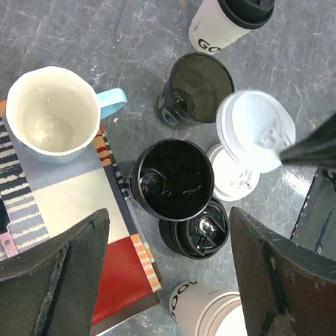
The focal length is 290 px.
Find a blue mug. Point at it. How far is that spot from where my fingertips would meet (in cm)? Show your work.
Where the fingertips would meet: at (168, 214), depth ≈ 14.9 cm
Blue mug: at (54, 113), depth ≈ 33.4 cm
Ahead = object depth - fingertip depth = 33.4 - 14.9 = 18.5 cm
Right of the fingertips ≈ -13.5 cm
Down from the fingertips ≈ -9.3 cm
Distance = √(ahead² + right² + down²) = √(18.5² + (-13.5)² + (-9.3)²) = 24.7 cm
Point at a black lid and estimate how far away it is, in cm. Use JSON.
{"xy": [197, 228], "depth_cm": 37.3}
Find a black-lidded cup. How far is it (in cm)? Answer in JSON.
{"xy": [226, 22], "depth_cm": 37.2}
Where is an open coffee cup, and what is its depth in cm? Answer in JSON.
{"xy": [193, 89], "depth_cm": 41.7}
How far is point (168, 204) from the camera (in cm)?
36.3
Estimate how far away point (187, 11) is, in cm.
46.1
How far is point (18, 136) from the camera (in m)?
0.252
